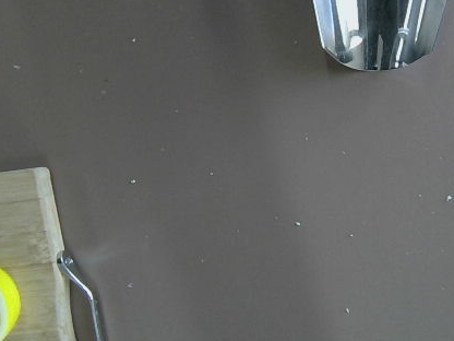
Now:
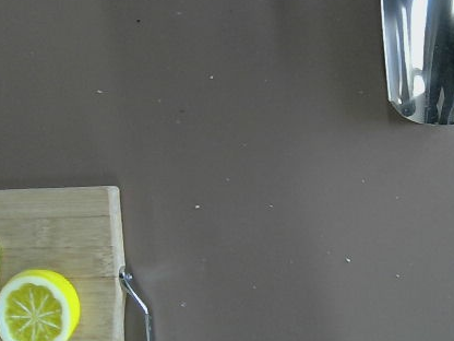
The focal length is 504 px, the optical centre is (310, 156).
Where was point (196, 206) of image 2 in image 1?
[132, 180]
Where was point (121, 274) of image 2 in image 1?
[59, 259]
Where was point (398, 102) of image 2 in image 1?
[333, 49]
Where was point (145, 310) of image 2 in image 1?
[90, 295]
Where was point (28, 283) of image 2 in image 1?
out of view
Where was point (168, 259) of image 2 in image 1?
[109, 239]
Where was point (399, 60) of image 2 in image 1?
[330, 4]
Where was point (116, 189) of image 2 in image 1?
[45, 170]
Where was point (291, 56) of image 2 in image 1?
[217, 9]
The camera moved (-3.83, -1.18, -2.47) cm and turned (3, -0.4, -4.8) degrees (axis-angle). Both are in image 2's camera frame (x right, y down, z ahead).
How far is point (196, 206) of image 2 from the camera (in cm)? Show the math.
Match in image 1: (132, 180)
Lens distortion: small
Without the rotation = (132, 180) rotated by (-3, 0.4, 4.8) degrees = (133, 192)
Disparity in x = 133 − 196 = -63 px
Pixels from centre = 133 − 310 = -177 px
Depth = (focal length × move right − pixels from centre × move ahead) / disparity = (504 × (-3.83) − (-177) × (-2.47)) / (-63) = (-1930.32 − 437.19) / (-63) = -2367.51 / (-63) = 37.6 cm
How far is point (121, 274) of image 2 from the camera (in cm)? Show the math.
Match in image 1: (59, 259)
Lens distortion: small
Without the rotation = (59, 259) rotated by (-3, 0.4, 4.8) degrees = (52, 265)
Disparity in x = 52 − 121 = -69 px
Pixels from centre = 52 − 310 = -258 px
Depth = (focal length × move right − pixels from centre × move ahead) / disparity = (504 × (-3.83) − (-258) × (-2.47)) / (-69) = (-1930.32 − 637.26) / (-69) = -2567.58 / (-69) = 37.2 cm
